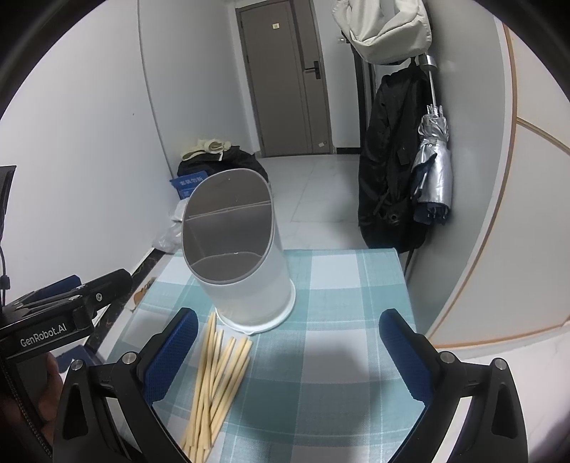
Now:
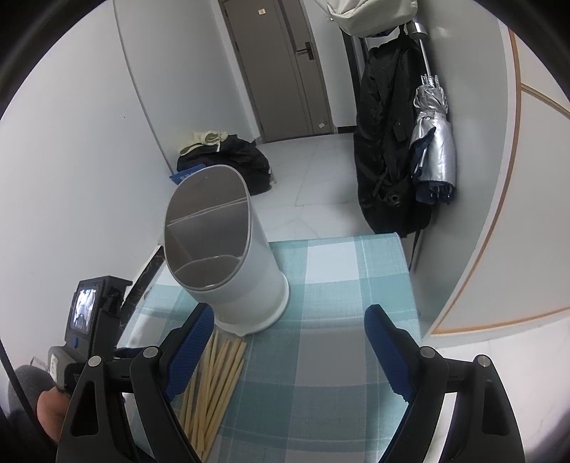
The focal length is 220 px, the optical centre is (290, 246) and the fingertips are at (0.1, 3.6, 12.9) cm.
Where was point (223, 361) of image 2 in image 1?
[228, 359]
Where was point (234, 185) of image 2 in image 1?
[258, 188]
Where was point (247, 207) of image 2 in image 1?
[271, 210]
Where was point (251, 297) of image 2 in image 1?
[263, 297]
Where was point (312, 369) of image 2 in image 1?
[320, 367]
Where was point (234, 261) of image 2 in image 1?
[255, 258]
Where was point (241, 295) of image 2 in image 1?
[254, 293]
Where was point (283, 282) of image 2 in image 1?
[290, 286]
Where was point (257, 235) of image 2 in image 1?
[275, 237]
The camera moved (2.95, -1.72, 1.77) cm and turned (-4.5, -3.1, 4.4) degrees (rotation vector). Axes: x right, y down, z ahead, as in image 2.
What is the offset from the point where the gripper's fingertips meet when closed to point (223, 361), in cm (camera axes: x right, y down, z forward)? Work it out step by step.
Same point in image 1: (228, 359)
Lens distortion: too large to triangulate
Estimated depth ≈ 23.6 cm
Right of the camera ≈ -8.3 cm
Down from the camera ≈ 14.2 cm
From the fingertips = (right, down, depth) - fingertips = (-8.3, 14.2, 23.6) - (0.1, 3.6, 12.9) = (-8.4, 10.6, 10.7) cm
If I closed now, would that point be between the fingertips? no
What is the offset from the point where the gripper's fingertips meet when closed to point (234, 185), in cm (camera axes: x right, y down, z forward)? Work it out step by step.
Same point in image 1: (258, 188)
Lens distortion: small
Without the rotation = (258, 188) rotated by (4.5, 3.1, -4.4) degrees = (264, 172)
Disparity in x = 264 - 234 = 30 px
Pixels from centre = 264 - 290 = -26 px
Depth = (focal length × move right - pixels from centre × move ahead) / disparity = (220 × 2.95 - (-26) × 1.77) / 30 = (649 - (-46.02)) / 30 = 695.02 / 30 = 23.2 cm
Right of the camera ≈ -6.3 cm
Down from the camera ≈ -6.8 cm
From the fingertips = (right, down, depth) - fingertips = (-6.3, -6.8, 23.2) - (0.1, 3.6, 12.9) = (-6.4, -10.4, 10.3) cm
If I closed now, would that point be between the fingertips? no
